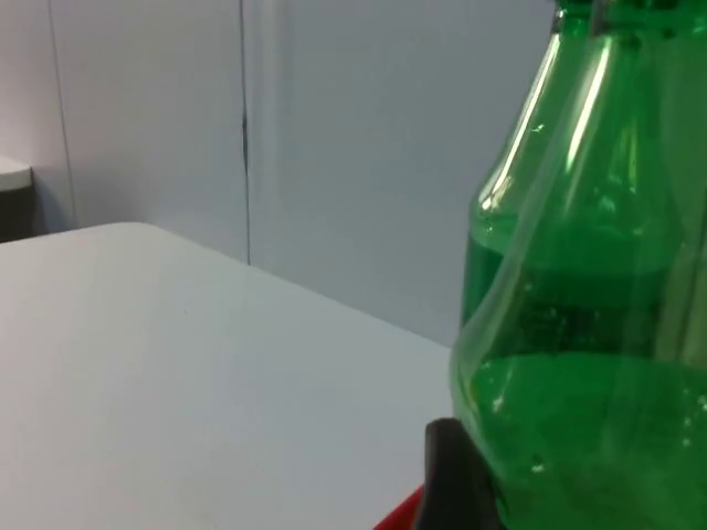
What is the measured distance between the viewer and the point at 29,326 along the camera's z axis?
20.54 inches

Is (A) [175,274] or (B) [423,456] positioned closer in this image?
(B) [423,456]

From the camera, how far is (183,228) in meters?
0.726

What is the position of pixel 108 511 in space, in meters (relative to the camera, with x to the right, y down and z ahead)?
(-0.117, 0.110, 0.327)

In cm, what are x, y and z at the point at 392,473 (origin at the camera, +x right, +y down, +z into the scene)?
(2.2, 10.2, 36.3)

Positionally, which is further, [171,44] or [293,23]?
[171,44]

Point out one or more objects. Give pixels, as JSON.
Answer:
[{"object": "held bottle", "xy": [574, 377]}]

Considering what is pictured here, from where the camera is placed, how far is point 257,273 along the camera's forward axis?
65.1 centimetres

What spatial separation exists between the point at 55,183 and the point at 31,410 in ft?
1.922

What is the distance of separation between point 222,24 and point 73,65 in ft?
1.005

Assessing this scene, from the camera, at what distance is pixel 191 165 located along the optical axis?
68.5 cm

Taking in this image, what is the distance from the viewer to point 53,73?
847mm

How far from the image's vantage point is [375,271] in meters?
0.535

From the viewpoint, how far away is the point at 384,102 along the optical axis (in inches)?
19.28

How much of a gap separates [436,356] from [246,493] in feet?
0.651

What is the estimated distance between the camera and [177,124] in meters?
0.686

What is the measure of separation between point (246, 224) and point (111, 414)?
0.903 feet

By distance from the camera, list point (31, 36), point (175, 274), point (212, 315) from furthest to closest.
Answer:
point (31, 36) → point (175, 274) → point (212, 315)
